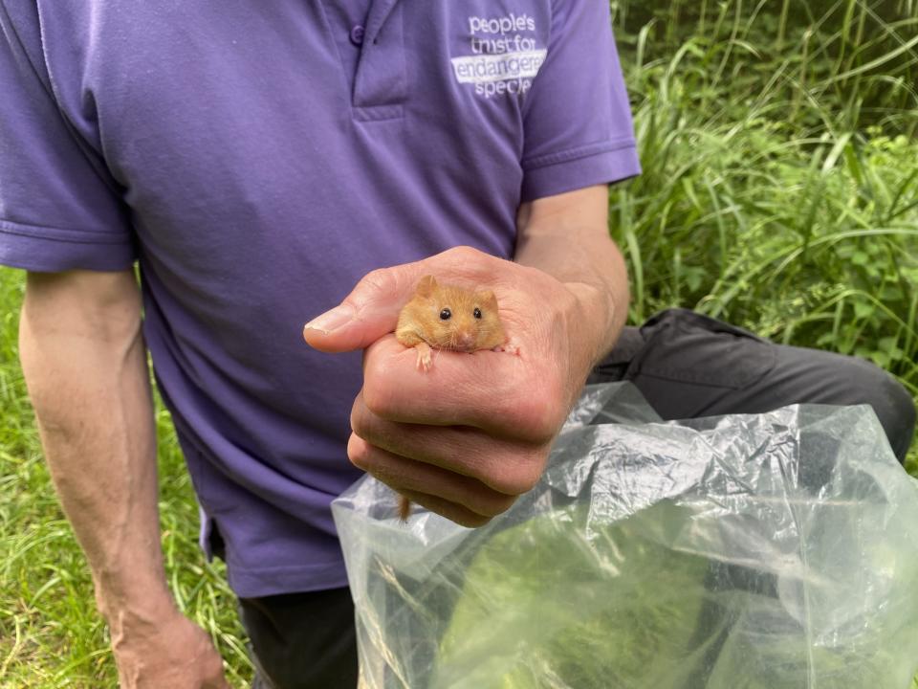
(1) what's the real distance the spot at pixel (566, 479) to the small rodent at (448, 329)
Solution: 18.6 cm.
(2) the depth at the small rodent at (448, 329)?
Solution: 43.8 cm.
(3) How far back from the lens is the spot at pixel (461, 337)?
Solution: 44.3 cm.
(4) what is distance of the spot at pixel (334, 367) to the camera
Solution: 62.5 cm.
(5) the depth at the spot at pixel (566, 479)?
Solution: 59.3 cm.
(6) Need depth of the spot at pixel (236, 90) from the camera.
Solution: 56.4 cm.
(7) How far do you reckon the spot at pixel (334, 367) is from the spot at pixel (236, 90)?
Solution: 16.5 cm.
